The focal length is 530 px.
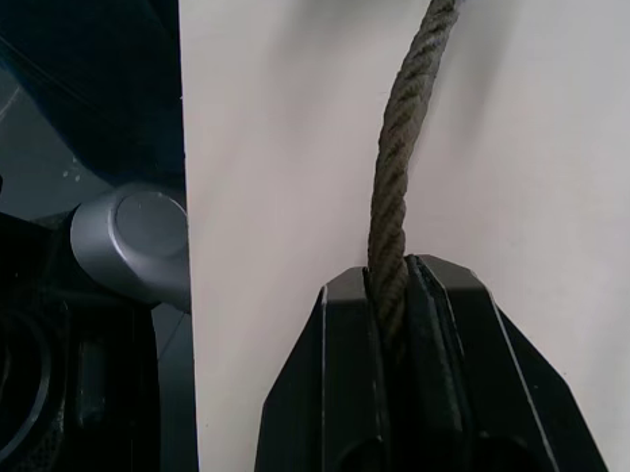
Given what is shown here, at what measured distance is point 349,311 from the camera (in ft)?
0.235

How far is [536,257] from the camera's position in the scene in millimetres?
147

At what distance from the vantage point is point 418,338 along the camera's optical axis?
0.065 metres

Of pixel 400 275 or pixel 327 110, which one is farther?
pixel 327 110

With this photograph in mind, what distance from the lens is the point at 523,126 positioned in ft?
0.541

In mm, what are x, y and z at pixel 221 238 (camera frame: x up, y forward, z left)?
(-1, 182, 32)

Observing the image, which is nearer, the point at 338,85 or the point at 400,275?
the point at 400,275

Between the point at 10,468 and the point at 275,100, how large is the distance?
0.285m

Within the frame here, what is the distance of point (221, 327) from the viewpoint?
16.9 cm

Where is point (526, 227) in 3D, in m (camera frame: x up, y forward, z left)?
(0.002, 0.151, -0.062)

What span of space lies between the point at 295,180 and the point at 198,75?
6.9 centimetres

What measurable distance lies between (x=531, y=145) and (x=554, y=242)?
34 millimetres

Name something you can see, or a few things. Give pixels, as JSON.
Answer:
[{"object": "braided belt", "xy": [417, 133]}, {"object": "pale table", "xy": [623, 133]}]

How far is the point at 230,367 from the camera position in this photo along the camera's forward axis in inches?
6.44

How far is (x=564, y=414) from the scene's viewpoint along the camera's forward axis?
0.058m

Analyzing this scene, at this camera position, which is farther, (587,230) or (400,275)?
(587,230)

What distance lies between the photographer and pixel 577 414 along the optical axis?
5.9 centimetres
